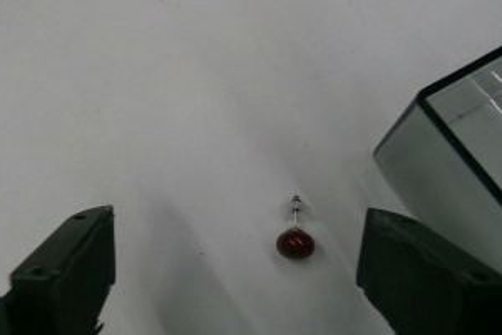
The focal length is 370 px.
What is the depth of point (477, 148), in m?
0.12
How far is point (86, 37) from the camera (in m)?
0.15
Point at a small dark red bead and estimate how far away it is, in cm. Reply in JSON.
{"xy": [295, 242], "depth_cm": 10.9}
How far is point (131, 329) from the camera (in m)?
0.12
